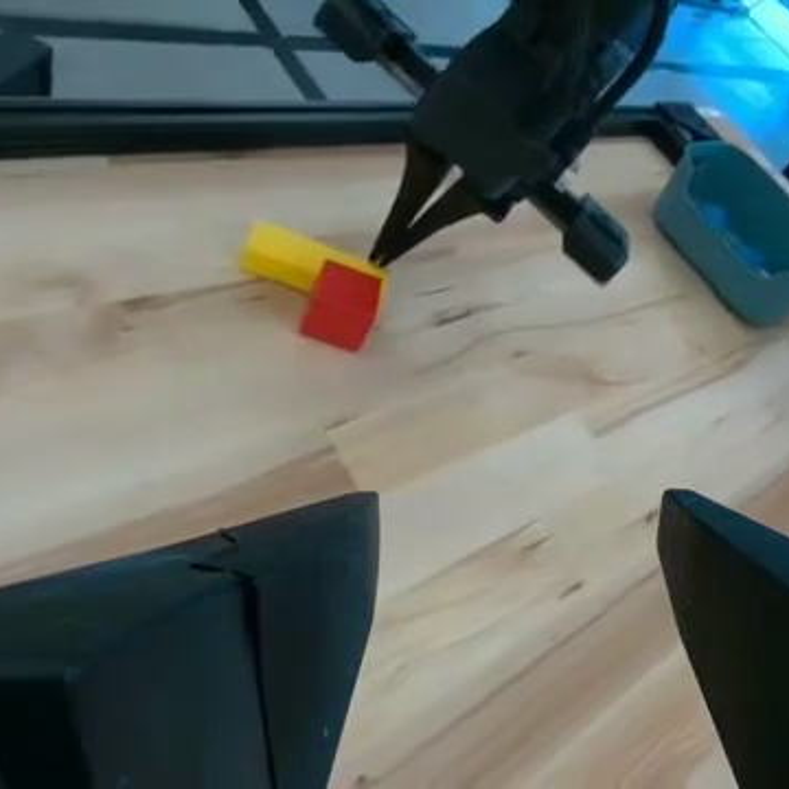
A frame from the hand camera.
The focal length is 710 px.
(1) Sideways distance, fingertips to the yellow bar block? Report lengths in m. A rough figure will do. Positive means right.
Solution: -0.10
(2) Tell me if the tool tip is pointed at the red cube with no more than 0.036 m of miss. Write 1 for yes and 0 for no.
Solution: 0
